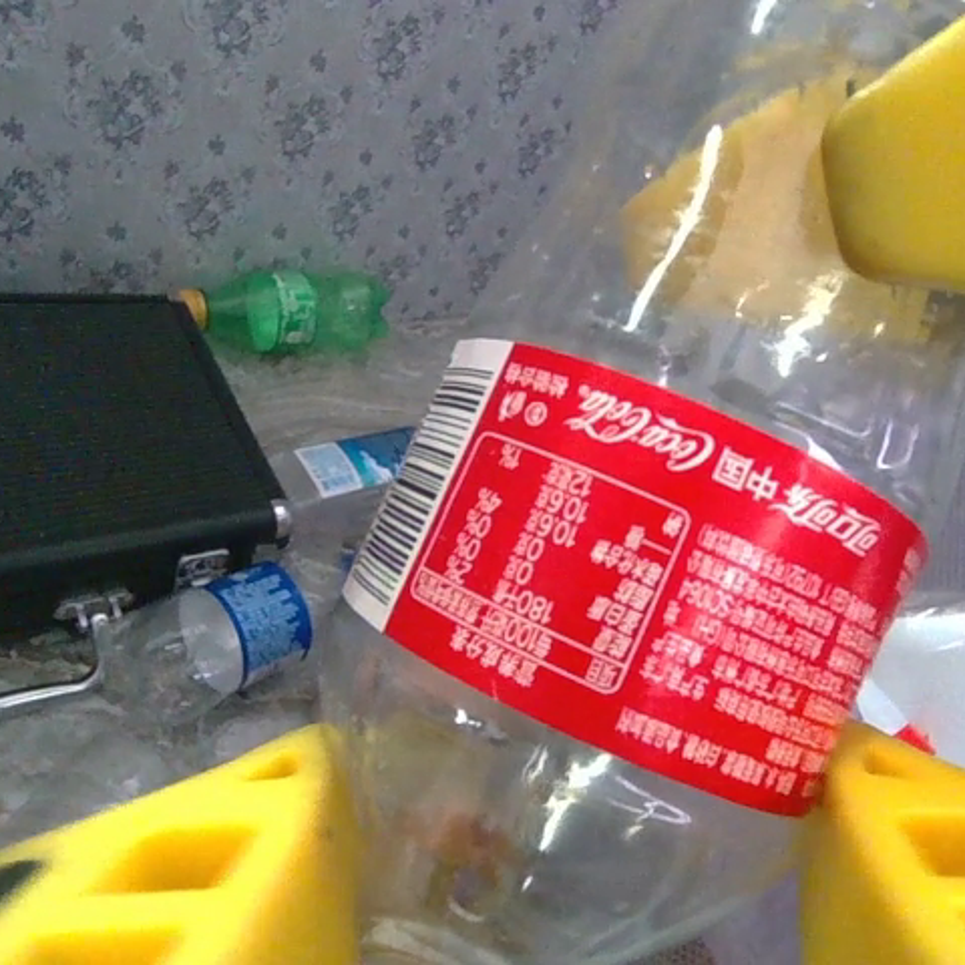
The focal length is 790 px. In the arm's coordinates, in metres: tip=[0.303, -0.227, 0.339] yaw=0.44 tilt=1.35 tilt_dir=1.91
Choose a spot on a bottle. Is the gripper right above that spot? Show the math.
Bottle: at (632, 543)
Going straight down, the gripper lands at: (571, 780)
Gap right in the picture ≈ -0.011 m (as if seen from straight overhead; perspective puts the point's pixel right of the landing spot)
Gap up in the picture ≈ 0.000 m
Picture right, in the arm's axes = (cos(yaw), sin(yaw)) = (cos(0.44), sin(0.44)) = (0.905, 0.426)
Picture up, in the arm's axes = (-sin(yaw), cos(yaw)) = (-0.426, 0.905)
Move = gap right · picture right + gap up · picture up = -0.011 · (0.905, 0.426) + 0.000 · (-0.426, 0.905) = (-0.010, -0.005) m
Target = tip + move = (0.303, -0.227) + (-0.010, -0.005) = (0.293, -0.232) m
Distance to move = √((-0.010)² + (-0.005)²) = 0.011 m
Lined up (within 0.02 m)? 0.011 < 0.02, so yes
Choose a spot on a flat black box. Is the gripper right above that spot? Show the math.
Flat black box: at (49, 453)
Going straight down, the gripper lands at: (571, 780)
Gap right in the picture ≈ -0.178 m
Gap up in the picture ≈ 0.264 m
Picture right, in the arm's axes = (cos(yaw), sin(yaw)) = (cos(0.44), sin(0.44)) = (0.905, 0.426)
Picture up, in the arm's axes = (-sin(yaw), cos(yaw)) = (-0.426, 0.905)
Move = gap right · picture right + gap up · picture up = -0.178 · (0.905, 0.426) + 0.264 · (-0.426, 0.905) = (-0.274, 0.163) m
Target = tip + move = (0.303, -0.227) + (-0.274, 0.163) = (0.029, -0.064) m
Distance to move = √((-0.274)² + 0.163²) = 0.319 m
Lined up (within 0.02 m)? 0.319 ≥ 0.02, so no
